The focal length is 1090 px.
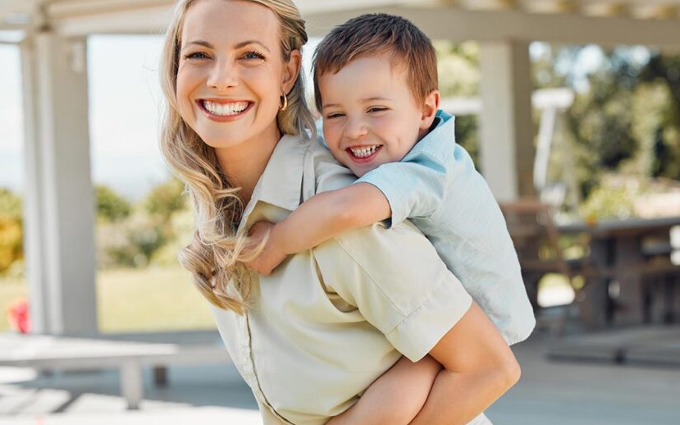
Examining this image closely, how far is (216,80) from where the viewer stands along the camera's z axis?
4.27 ft

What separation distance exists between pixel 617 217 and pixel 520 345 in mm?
6503

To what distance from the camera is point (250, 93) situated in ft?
4.38

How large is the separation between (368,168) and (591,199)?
14280 mm

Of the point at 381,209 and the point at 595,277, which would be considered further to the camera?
the point at 595,277

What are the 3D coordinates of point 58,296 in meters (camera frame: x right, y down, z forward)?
(-1.92, 0.57, 7.39)

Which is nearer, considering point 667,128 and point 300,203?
point 300,203

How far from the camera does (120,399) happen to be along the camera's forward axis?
6279mm

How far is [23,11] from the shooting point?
7088 mm

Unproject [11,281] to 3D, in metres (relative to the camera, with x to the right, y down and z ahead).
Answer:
(-4.52, 0.95, 14.93)

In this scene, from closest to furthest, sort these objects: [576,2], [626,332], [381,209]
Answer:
[381,209]
[626,332]
[576,2]

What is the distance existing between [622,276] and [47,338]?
14.3ft

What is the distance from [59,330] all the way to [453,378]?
6.51 metres

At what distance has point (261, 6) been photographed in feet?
4.37

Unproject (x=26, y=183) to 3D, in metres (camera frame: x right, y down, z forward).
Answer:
(-2.19, -0.20, 7.58)

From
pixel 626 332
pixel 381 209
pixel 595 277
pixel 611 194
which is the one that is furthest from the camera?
pixel 611 194

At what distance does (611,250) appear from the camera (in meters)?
8.60

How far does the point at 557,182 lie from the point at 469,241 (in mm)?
19388

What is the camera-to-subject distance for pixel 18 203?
588 inches

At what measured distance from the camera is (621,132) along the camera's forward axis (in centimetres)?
2105

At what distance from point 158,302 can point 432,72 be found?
14112 millimetres

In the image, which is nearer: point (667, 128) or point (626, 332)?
point (626, 332)

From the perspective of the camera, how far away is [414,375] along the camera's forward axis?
1.29 m
